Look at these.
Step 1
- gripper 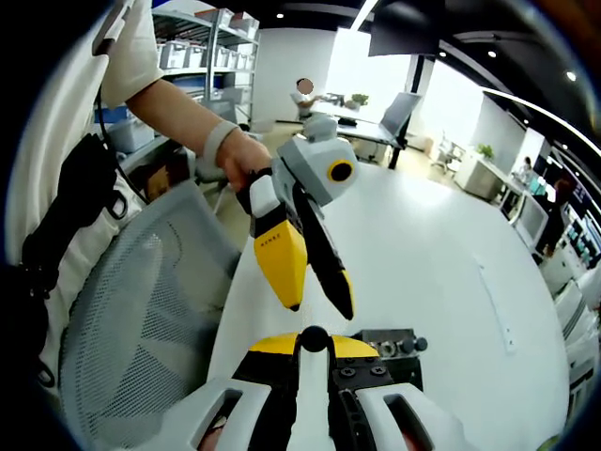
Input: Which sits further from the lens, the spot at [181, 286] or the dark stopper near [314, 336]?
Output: The spot at [181, 286]
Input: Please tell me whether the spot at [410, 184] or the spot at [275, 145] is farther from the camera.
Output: The spot at [275, 145]
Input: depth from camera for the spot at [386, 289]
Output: 31.6cm
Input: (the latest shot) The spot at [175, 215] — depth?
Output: 23.0cm
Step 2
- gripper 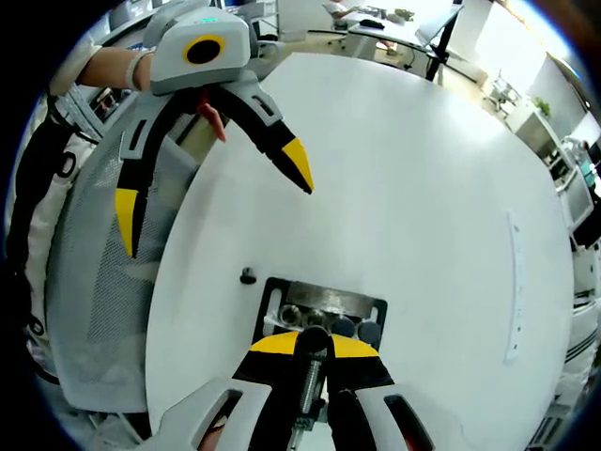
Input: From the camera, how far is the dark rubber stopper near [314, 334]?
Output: 10.6cm
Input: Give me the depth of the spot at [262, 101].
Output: 13.6cm
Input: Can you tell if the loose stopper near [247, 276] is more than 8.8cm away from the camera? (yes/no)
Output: Yes
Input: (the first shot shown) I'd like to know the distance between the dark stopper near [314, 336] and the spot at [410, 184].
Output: 71.2cm
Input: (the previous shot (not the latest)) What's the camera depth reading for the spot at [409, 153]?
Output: 355.4cm
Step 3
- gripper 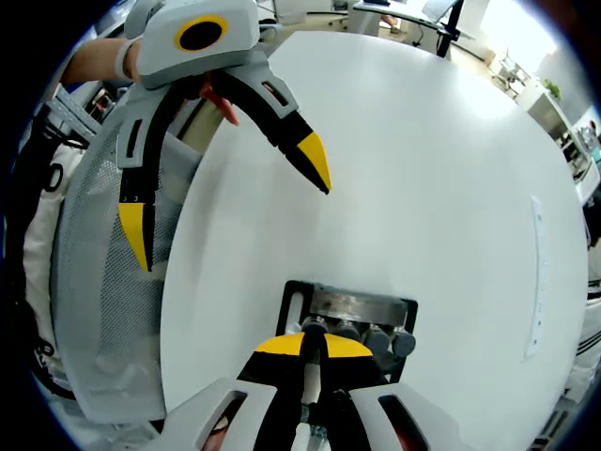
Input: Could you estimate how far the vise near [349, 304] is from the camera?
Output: 14.5cm
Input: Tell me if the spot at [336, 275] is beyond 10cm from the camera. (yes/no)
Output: Yes
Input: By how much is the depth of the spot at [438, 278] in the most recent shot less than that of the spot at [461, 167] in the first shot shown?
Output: 264.4cm
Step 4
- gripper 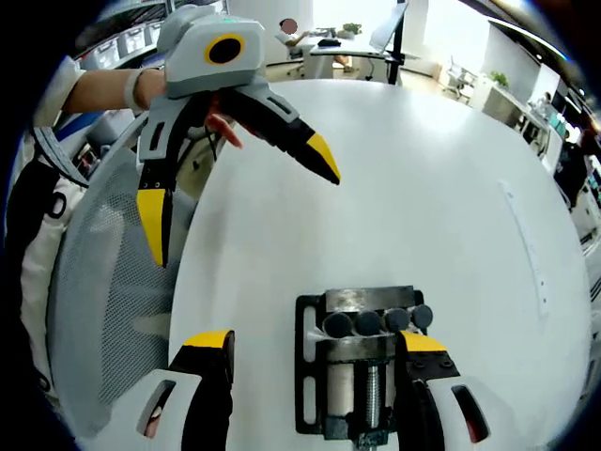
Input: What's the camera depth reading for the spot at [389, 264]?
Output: 20.4cm
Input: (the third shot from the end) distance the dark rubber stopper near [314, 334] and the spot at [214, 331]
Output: 15.0cm
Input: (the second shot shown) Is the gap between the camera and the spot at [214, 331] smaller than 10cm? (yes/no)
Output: No
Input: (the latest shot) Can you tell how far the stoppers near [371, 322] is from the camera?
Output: 12.7cm
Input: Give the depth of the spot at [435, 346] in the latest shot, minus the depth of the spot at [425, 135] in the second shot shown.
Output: -18.3cm
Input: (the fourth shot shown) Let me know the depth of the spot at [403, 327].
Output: 12.2cm
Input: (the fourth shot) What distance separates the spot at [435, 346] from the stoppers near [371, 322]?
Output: 5.3cm
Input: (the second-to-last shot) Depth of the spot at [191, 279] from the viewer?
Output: 20.0cm
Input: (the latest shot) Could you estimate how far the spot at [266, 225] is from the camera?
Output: 23.8cm
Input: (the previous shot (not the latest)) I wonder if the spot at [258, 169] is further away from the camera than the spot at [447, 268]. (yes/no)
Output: Yes
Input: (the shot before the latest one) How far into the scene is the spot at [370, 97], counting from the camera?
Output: 23.8cm
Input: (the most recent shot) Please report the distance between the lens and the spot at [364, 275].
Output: 20.1cm
